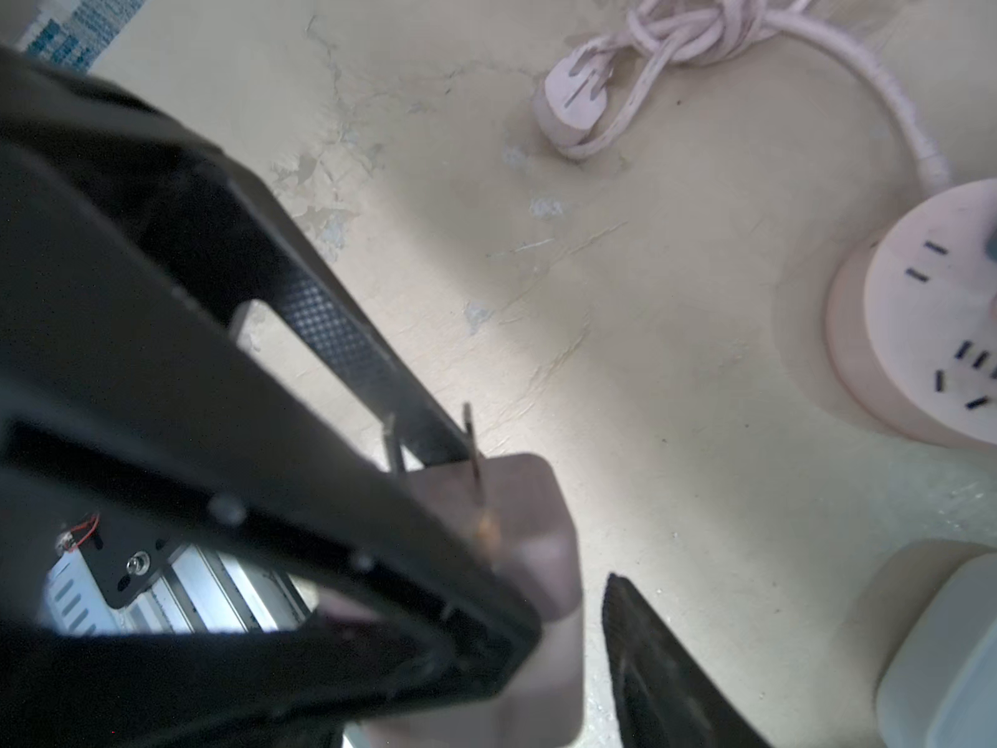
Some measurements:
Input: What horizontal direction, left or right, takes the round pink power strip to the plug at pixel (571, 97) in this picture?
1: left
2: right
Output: 1
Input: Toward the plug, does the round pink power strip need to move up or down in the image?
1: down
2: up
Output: 2
